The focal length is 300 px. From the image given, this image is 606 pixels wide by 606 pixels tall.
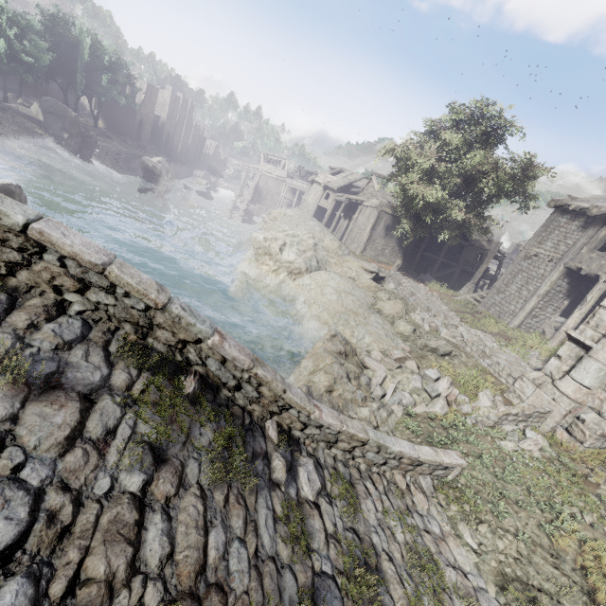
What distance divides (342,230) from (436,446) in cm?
3222

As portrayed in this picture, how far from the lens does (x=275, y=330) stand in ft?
48.3

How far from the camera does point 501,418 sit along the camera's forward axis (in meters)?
8.38

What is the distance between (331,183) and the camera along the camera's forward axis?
42562 millimetres

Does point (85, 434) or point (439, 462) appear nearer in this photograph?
point (85, 434)

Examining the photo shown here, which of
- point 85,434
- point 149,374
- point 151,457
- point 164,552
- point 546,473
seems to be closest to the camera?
point 164,552

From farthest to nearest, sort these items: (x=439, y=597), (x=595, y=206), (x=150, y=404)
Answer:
(x=595, y=206) > (x=439, y=597) > (x=150, y=404)

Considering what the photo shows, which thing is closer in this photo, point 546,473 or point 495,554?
point 495,554

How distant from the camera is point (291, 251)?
17484 millimetres

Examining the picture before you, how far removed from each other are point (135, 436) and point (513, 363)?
13656 mm

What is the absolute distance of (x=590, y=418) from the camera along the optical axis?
8125 millimetres

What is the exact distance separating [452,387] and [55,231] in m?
10.3

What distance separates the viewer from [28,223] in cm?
296

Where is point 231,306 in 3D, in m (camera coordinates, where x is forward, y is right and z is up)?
(15.75, -3.72, -0.17)

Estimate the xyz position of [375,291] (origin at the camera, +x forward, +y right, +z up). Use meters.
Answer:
(17.30, 4.14, 0.68)

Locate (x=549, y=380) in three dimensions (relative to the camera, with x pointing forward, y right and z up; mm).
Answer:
(9328, 7594, -2376)

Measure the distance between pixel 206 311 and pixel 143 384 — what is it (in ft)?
33.0

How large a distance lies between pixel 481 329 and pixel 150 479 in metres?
17.5

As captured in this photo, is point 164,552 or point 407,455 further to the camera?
point 407,455

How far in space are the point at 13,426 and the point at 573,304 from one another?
91.2 ft

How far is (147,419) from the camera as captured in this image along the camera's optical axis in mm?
3018

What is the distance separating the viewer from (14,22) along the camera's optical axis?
97.1ft

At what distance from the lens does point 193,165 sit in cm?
7594
